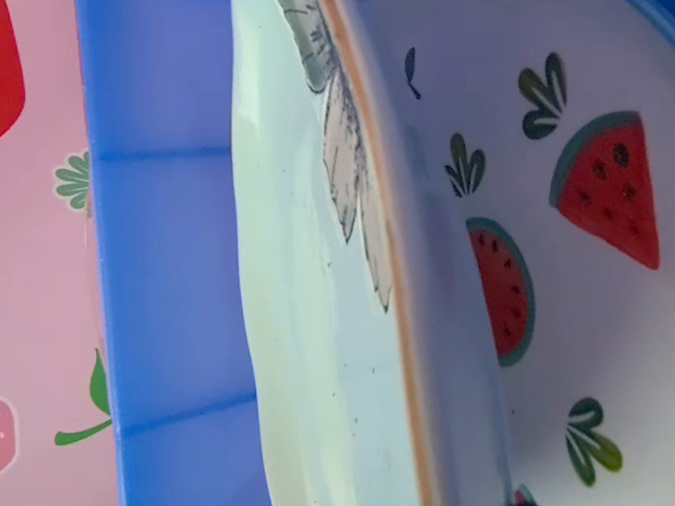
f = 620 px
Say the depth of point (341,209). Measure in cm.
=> 15.6 cm
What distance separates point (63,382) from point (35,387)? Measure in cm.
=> 2.2 cm
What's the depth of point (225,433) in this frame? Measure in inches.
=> 10.9 in
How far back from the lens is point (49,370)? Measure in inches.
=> 27.9 in
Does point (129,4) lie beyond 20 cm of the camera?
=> yes
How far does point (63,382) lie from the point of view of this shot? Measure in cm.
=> 71.6 cm
